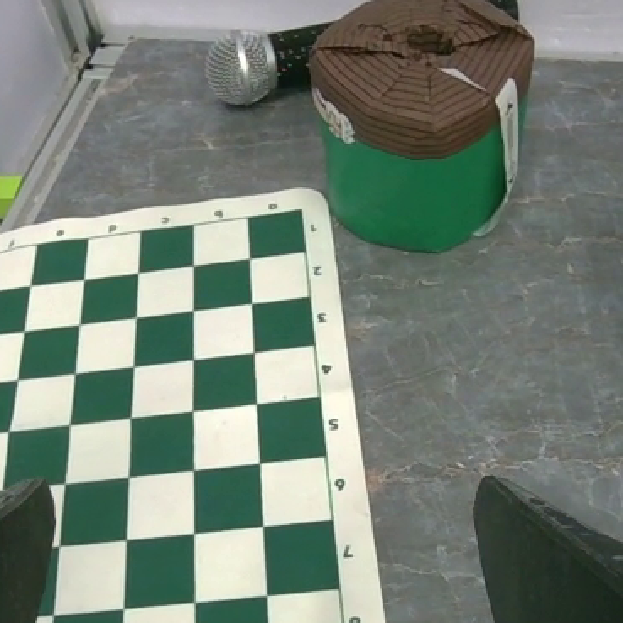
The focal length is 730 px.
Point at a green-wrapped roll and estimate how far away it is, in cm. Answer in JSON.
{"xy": [422, 63], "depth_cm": 39.1}
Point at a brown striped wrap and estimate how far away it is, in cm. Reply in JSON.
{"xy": [417, 113], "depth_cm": 37.5}
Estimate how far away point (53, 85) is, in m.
0.65
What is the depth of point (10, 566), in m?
0.12
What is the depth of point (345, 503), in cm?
38.8
